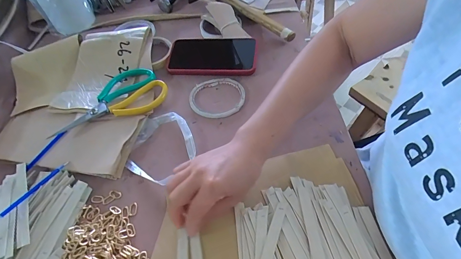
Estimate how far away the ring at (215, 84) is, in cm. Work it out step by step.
Endpoints: (188, 98), (245, 98)
Actual span ≈ 9.7 cm
Apparent span = 245 - 188 = 57 px
Focal length ≈ 270 px
Depth = focal length × actual span / apparent span = 270 × 9.7 / 57 = 45.9 cm
